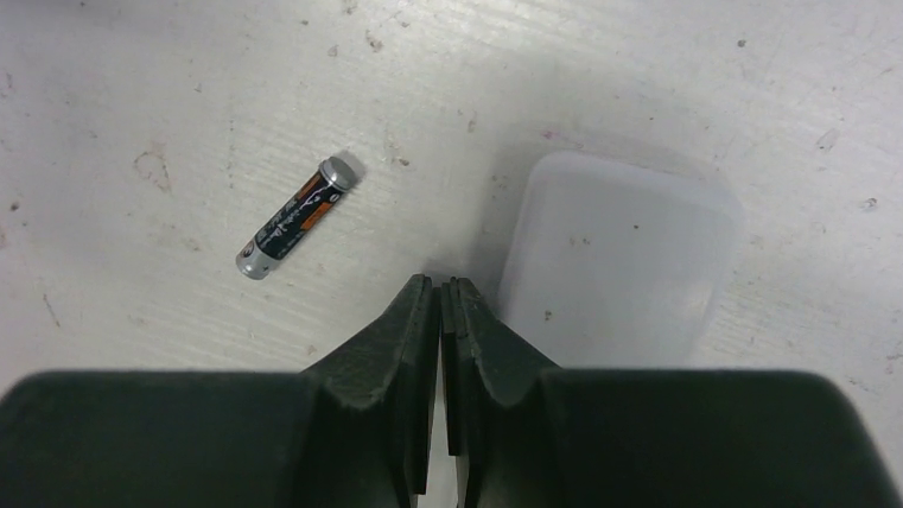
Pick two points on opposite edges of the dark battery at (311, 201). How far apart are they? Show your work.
Real size ~ 4.5 cm
Edge pixels: (242, 272), (353, 158)
Apparent size = sqrt((353 - 242)**2 + (272 - 158)**2) = 159 px
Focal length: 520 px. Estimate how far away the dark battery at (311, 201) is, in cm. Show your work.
Depth = focal length * real size / apparent size = 520 * 4.5 / 159 = 14.7 cm
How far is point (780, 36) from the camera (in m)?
0.13
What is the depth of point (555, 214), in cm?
14.2
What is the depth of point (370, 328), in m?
0.10
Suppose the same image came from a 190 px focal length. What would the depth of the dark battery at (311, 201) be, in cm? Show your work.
Depth = focal length * real size / apparent size = 190 * 4.5 / 159 = 5.4 cm
